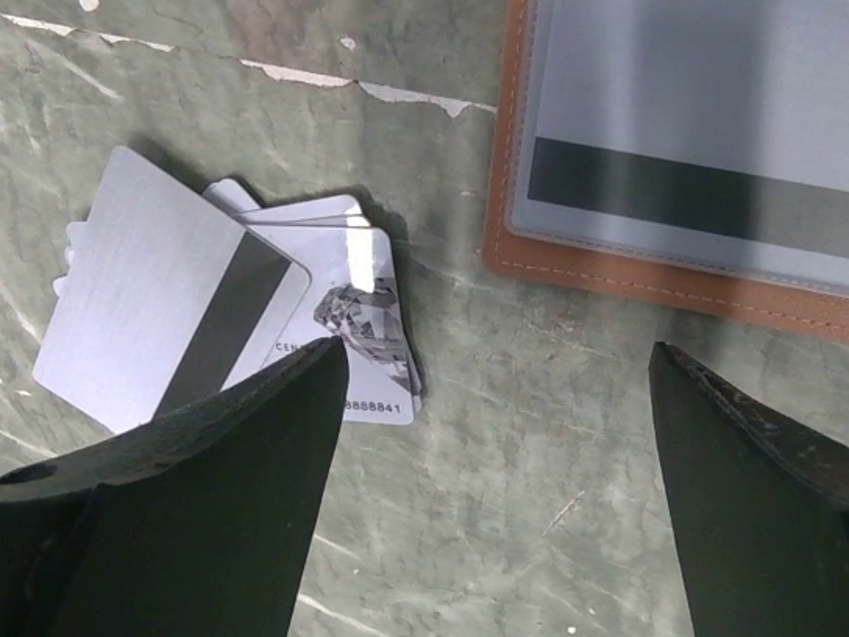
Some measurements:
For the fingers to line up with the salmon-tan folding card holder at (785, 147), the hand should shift 5.5 cm right.
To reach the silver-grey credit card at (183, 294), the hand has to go left.
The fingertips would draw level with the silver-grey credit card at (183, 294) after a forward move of 2.1 cm.
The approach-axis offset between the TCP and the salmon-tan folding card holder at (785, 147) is 1.7 cm.
